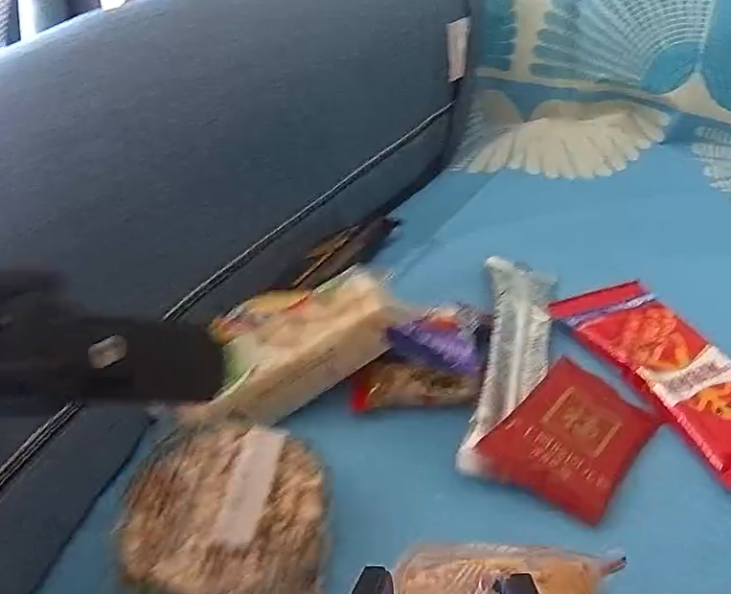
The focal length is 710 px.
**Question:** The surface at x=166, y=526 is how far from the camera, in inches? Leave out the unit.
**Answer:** 9.6

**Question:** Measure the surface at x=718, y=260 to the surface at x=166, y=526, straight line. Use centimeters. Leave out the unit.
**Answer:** 34.9

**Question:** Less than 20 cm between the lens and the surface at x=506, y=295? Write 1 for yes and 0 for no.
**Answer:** 0

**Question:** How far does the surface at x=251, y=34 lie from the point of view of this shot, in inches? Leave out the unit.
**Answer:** 15.5

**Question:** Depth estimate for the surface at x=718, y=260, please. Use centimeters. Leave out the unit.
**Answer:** 40.5

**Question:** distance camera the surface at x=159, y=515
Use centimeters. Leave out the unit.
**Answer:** 24.8

